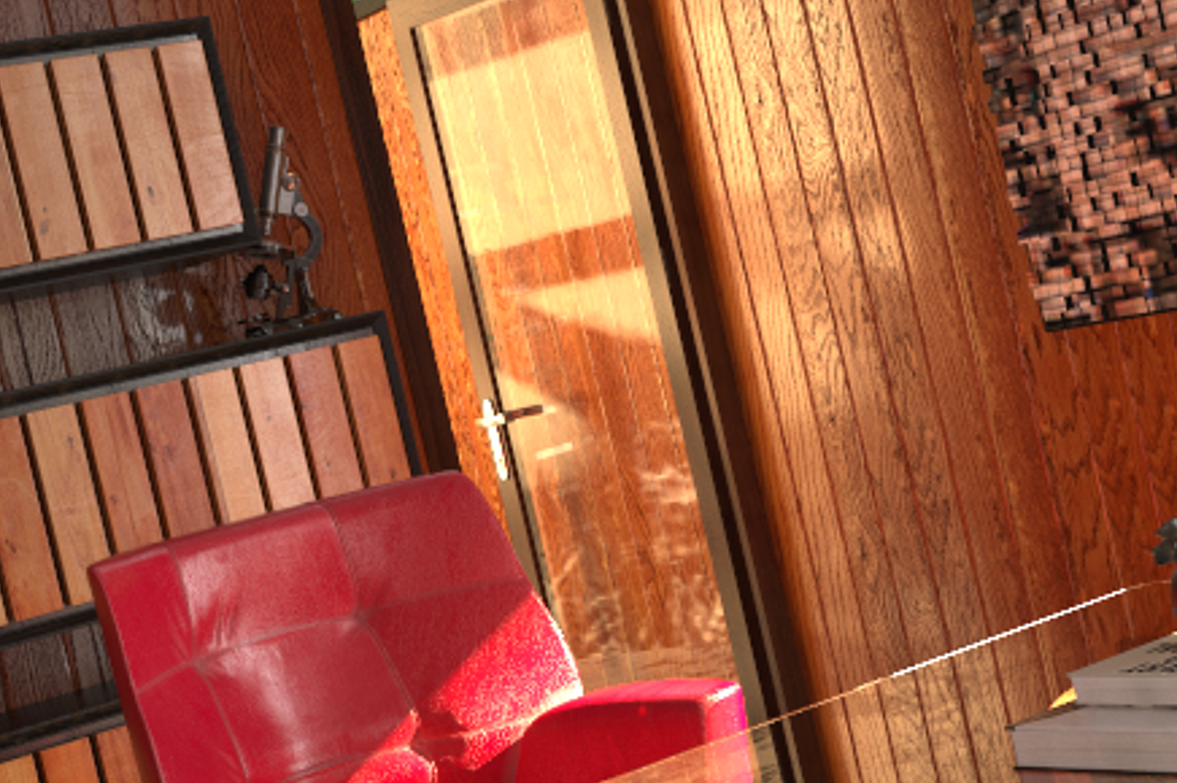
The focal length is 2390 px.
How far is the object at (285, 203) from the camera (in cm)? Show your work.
Endpoints: (269, 127), (297, 326)
Real span ≈ 34.7 cm
Span in pixels = √((297 - 269)² + (326 - 127)²) = 201 px
Depth = focal length × real span / span in pixels = 2390 × 34.7 / 201 = 412.6 cm
